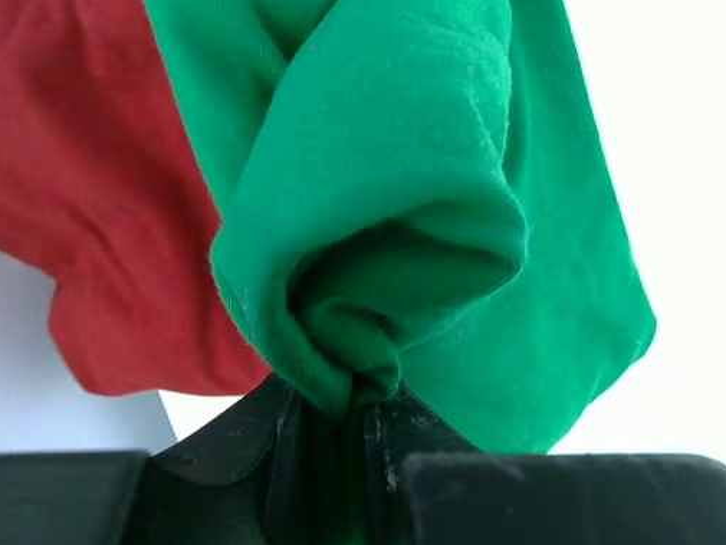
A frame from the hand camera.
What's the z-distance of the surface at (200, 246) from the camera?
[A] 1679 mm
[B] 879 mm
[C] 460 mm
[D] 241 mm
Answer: D
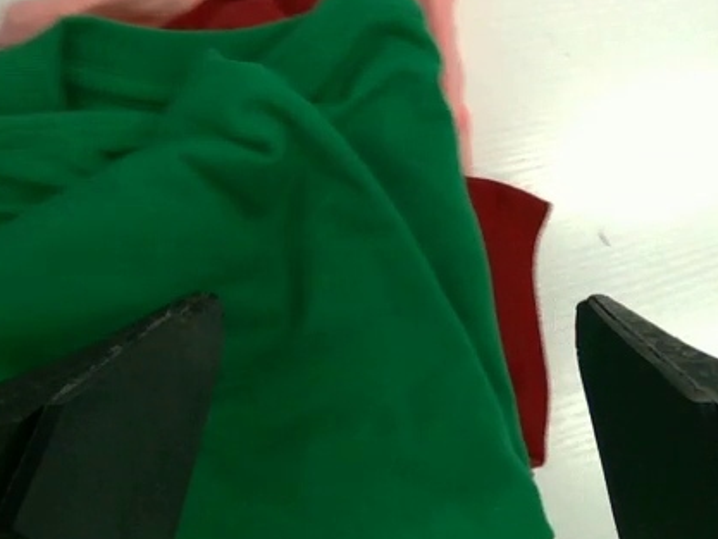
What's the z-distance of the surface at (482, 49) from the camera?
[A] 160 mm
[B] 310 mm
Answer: B
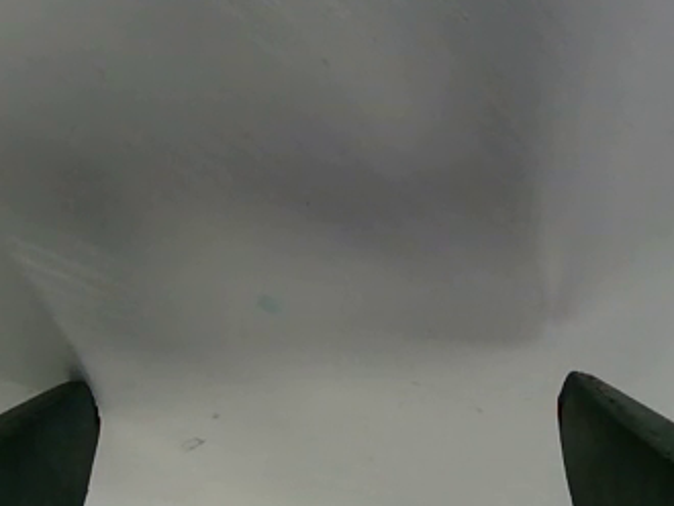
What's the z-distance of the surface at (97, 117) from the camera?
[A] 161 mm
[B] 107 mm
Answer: B
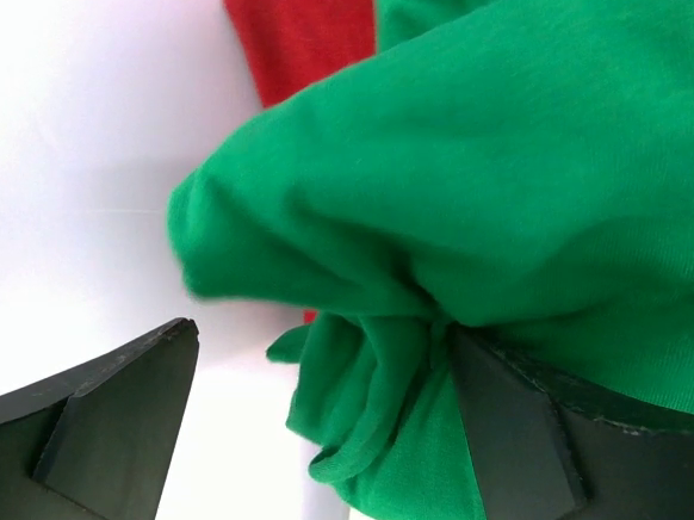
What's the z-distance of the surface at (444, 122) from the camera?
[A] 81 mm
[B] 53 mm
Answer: A
